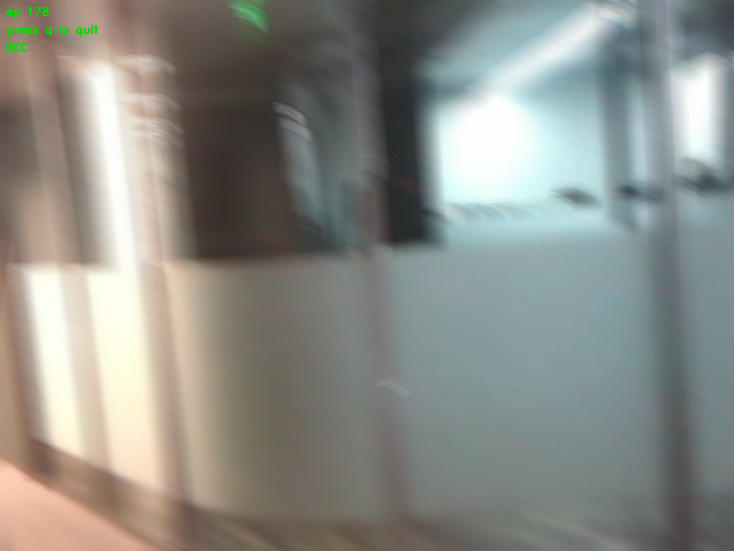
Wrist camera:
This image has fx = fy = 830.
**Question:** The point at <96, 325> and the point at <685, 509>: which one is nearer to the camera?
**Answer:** the point at <685, 509>

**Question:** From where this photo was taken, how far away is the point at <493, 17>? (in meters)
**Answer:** 2.68 metres

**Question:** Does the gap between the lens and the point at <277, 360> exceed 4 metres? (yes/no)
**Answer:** no

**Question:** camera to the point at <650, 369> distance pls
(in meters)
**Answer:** 2.78 metres

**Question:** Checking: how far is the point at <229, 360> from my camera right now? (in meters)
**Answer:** 2.85 metres

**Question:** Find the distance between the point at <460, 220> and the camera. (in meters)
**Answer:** 2.73 metres

